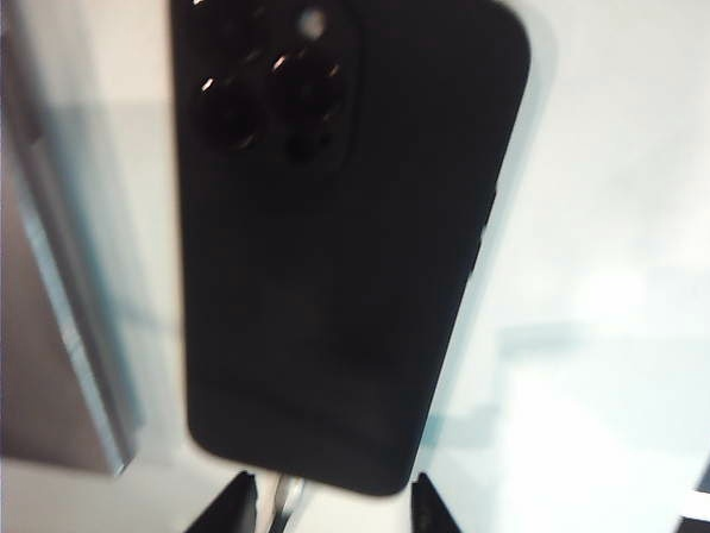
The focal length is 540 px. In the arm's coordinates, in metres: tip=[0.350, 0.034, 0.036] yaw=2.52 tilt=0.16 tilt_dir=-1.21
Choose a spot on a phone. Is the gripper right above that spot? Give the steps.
Phone: pixel (345, 125)
Where the gripper would land: (391, 314)
Offset right in the image ~ -0.011 m
Offset up in the image ~ 0.053 m
Image right, in the arm's axes = (cos(yaw), sin(yaw)) = (cos(2.52), sin(2.52)) = (-0.813, 0.582)
Image up, in the arm's axes = (-sin(yaw), cos(yaw)) = (-0.582, -0.813)
Move = offset right * image right + offset up * image up = -0.011 * (-0.813, 0.582) + 0.053 * (-0.582, -0.813) = (-0.022, -0.049) m
Target = tip + move = (0.350, 0.034) + (-0.022, -0.049) = (0.328, -0.015) m
Distance to move = sqrt((-0.022)**2 + (-0.049)**2) = 0.054 m
Lined up (within 0.02 m)? 0.054 >= 0.02, so no
